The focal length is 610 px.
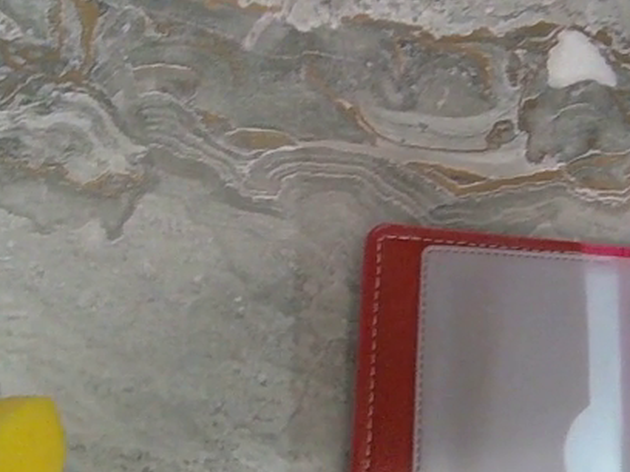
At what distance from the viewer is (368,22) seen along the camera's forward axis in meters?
0.161

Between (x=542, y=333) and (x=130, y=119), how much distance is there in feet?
0.385

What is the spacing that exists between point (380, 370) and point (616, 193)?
0.277ft

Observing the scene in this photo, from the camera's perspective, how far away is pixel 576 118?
0.166 metres

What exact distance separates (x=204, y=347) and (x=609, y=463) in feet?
0.352

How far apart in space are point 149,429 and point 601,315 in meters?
0.117

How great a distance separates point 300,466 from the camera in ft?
0.481

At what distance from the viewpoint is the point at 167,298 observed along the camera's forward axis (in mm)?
147

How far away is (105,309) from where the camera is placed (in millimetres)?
145

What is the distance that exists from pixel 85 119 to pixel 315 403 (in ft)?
0.291

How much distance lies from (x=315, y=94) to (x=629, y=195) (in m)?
0.093

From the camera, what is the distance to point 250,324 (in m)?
0.149

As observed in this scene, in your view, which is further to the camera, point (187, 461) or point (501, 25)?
point (501, 25)

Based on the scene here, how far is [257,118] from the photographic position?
0.155 metres

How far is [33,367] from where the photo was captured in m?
0.142

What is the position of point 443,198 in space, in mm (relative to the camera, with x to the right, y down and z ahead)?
(34, -10, 158)

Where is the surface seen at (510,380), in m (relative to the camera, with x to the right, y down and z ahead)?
(0.049, 0.036, 0.152)

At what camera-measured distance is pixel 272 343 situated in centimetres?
14.9

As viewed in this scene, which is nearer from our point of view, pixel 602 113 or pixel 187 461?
pixel 187 461

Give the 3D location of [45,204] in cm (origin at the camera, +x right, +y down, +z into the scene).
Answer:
(-6.3, -0.8, 14.7)
